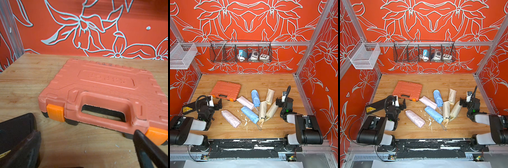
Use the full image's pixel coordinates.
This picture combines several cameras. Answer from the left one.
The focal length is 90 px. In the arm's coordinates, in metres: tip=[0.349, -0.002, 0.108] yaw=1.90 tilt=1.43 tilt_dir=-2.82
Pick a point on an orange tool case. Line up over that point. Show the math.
Orange tool case: pixel (107, 94)
Going straight down, the gripper lands at: (83, 167)
Error right in the picture ≈ 0.045 m
Error up in the picture ≈ 0.098 m
Picture right, in the arm's axes = (cos(yaw), sin(yaw)) = (cos(1.90), sin(1.90)) = (-0.323, 0.946)
Picture up, in the arm's axes = (-sin(yaw), cos(yaw)) = (-0.946, -0.323)
Move = error right * picture right + error up * picture up = 0.045 * (-0.323, 0.946) + 0.098 * (-0.946, -0.323) = (-0.107, 0.011) m
New position = tip + move = (0.349, -0.002) + (-0.107, 0.011) = (0.242, 0.009) m
Distance to move = sqrt((-0.107)^2 + 0.011^2) = 0.108 m
Lined up already (within 0.02 m)? 0.108 >= 0.02, so no
